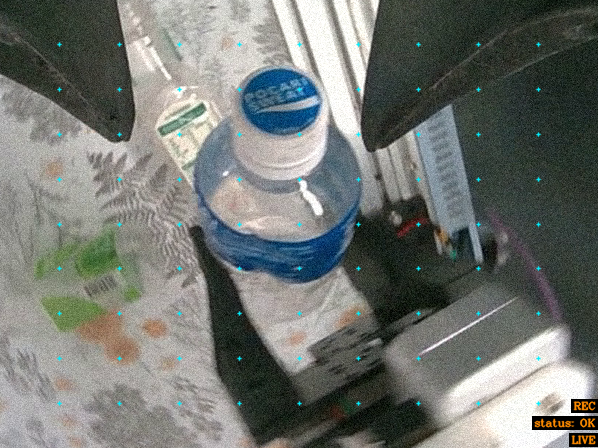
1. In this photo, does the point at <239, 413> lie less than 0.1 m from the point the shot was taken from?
No.
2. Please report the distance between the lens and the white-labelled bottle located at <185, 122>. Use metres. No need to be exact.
About 0.41 m.
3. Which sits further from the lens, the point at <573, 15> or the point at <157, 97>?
The point at <157, 97>.
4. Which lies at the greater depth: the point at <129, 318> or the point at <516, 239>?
The point at <516, 239>.
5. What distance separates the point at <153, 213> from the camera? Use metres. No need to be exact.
About 0.50 m.
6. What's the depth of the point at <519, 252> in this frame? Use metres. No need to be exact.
About 0.65 m.
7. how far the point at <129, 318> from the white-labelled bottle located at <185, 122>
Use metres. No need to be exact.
About 0.22 m.
